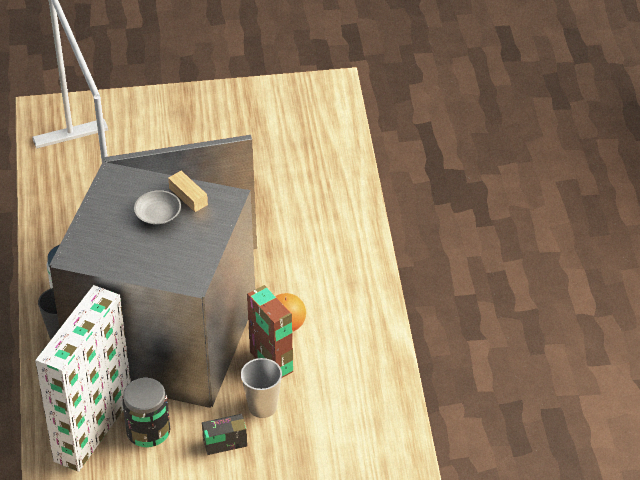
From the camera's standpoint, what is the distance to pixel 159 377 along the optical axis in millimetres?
3565

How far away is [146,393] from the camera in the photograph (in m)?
3.47

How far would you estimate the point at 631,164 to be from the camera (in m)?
5.21

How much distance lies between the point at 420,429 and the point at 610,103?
207.4 centimetres

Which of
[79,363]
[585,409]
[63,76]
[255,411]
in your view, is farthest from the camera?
[585,409]

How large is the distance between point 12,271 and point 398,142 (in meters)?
1.12

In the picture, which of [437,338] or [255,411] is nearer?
[255,411]

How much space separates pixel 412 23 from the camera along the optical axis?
5630 millimetres

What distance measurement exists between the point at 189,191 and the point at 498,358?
1457 millimetres

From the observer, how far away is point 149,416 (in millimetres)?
3456

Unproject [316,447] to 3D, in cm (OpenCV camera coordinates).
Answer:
(-0.6, 38.3, 352.3)

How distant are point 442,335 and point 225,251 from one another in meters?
1.44

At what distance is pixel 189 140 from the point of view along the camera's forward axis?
4.09m

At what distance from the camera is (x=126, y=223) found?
3494mm

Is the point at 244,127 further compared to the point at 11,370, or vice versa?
the point at 11,370

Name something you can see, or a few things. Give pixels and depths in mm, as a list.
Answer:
- cup [261, 386]: 3587 mm

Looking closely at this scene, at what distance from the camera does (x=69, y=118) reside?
4.06m

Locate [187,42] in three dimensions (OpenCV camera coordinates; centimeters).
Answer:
(-38.7, -57.7, 557.9)
